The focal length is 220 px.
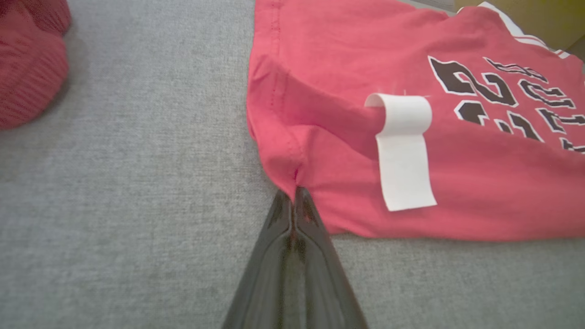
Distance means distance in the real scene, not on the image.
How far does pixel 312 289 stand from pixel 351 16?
20.8 cm

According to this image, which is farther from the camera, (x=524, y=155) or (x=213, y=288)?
(x=524, y=155)

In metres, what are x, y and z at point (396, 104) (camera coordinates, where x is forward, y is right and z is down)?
(0.096, 0.045, -0.030)

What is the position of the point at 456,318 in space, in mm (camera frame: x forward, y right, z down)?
(97, 74, 65)

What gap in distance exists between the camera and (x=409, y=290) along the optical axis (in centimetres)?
9.7

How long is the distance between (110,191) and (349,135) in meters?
0.10

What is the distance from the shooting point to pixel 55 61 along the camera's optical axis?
3.67 inches

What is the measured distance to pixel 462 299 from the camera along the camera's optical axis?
0.330ft

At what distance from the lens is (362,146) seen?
108 millimetres

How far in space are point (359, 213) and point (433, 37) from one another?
19.1cm

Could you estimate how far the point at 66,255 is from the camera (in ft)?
0.25

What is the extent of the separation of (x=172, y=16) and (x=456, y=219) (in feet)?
0.69

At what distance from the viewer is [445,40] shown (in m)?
0.19

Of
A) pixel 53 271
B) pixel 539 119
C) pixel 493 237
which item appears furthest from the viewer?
pixel 539 119

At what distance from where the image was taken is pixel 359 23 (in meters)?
0.18

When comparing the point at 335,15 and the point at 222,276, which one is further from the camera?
the point at 335,15

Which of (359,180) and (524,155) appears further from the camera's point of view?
(524,155)

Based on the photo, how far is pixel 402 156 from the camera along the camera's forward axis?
103 millimetres

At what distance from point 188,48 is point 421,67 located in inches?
6.43

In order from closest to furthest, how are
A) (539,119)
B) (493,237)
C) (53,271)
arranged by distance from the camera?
1. (53,271)
2. (493,237)
3. (539,119)

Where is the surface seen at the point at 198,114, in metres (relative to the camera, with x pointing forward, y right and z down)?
(0.111, -0.047, -0.030)

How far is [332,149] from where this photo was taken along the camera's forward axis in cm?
10.7

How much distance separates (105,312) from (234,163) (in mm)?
71
